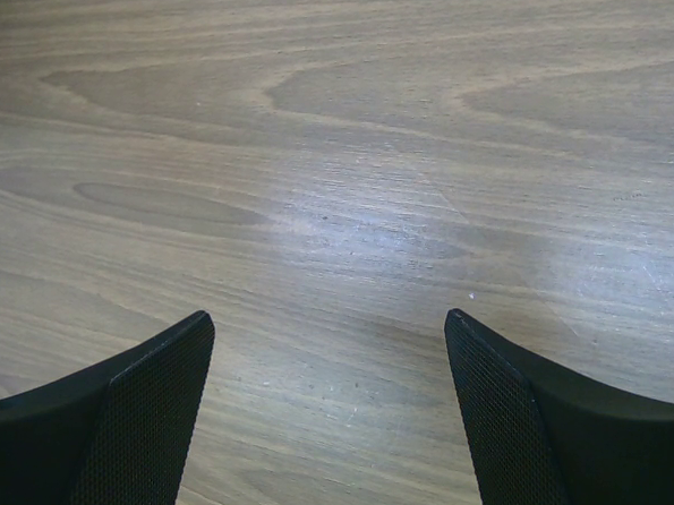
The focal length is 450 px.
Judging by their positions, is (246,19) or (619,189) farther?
(246,19)

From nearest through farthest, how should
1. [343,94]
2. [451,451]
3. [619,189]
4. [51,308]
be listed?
[619,189]
[451,451]
[343,94]
[51,308]

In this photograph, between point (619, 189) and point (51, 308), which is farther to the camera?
point (51, 308)

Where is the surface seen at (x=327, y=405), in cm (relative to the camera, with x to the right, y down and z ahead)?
(-0.5, 8.0, 23.1)

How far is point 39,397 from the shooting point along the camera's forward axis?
0.081m

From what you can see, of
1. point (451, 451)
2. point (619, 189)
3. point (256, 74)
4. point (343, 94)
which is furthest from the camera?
point (256, 74)

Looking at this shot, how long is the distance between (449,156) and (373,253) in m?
0.059

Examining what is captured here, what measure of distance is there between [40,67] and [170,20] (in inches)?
4.67

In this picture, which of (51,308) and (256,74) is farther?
(51,308)

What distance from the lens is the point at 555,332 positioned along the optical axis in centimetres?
19.2

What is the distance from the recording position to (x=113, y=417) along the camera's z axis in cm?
8.8

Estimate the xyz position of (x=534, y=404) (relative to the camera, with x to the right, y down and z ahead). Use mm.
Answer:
(36, 28, 80)

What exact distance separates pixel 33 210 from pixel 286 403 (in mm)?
235

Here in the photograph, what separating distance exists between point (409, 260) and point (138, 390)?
14.6cm

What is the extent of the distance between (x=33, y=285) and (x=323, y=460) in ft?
0.796

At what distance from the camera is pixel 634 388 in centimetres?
18.0

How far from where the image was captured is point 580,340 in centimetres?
18.9

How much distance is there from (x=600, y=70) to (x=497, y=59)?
1.73 inches

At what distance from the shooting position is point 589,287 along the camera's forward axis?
0.188 meters

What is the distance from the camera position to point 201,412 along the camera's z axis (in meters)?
0.260

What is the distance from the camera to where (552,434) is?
73mm

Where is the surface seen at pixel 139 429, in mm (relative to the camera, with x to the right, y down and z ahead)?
(-44, 40, 98)

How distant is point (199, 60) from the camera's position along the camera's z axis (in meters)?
0.270
